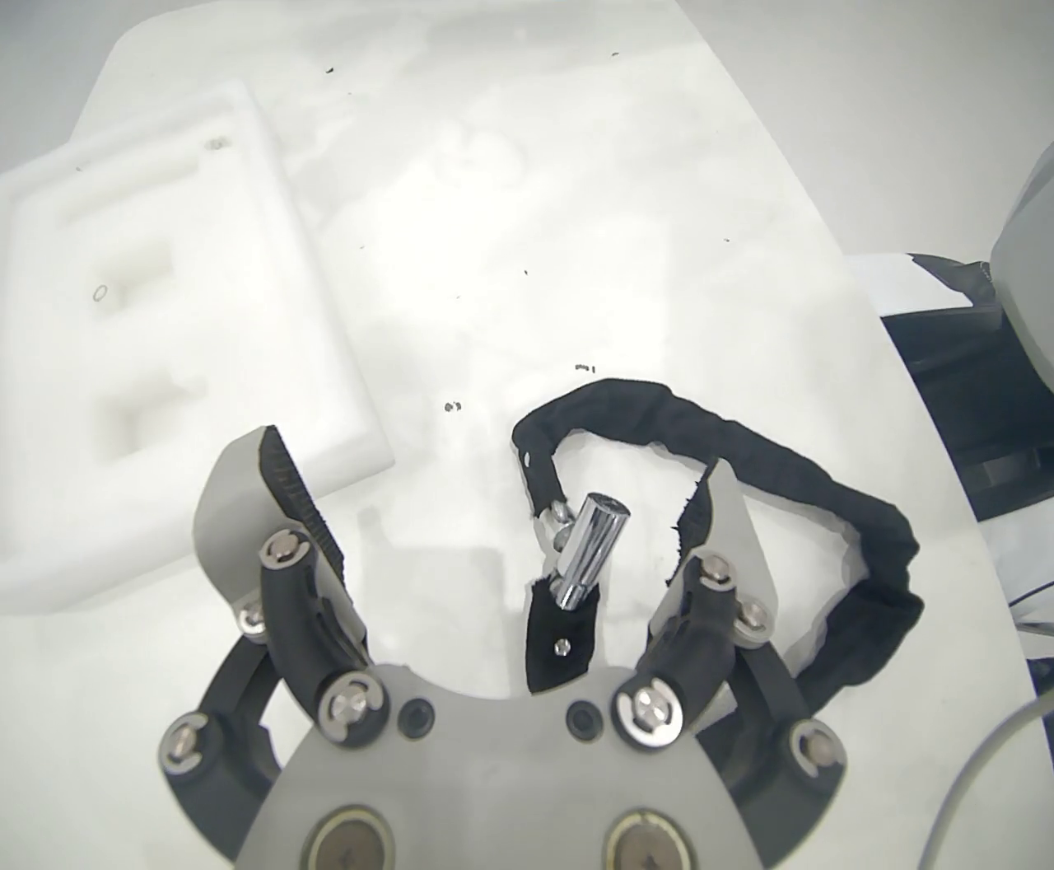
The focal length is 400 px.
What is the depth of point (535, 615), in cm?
16.8
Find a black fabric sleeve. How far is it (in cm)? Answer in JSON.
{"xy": [825, 483], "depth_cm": 19.3}
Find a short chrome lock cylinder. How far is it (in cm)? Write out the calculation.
Pixel: (589, 546)
Endpoints: (565, 543), (604, 562)
Size in pixels = sqrt((604 - 565)^2 + (562 - 543)^2) = 43 px
Physical size: about 1.7 cm
Distance from the camera = focal length * physical size / size in pixels = 400 * 1.7 / 43 = 15.8 cm
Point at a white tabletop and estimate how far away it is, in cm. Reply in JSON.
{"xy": [578, 208], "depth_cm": 27.6}
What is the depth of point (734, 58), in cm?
135.2
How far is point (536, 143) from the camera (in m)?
0.298
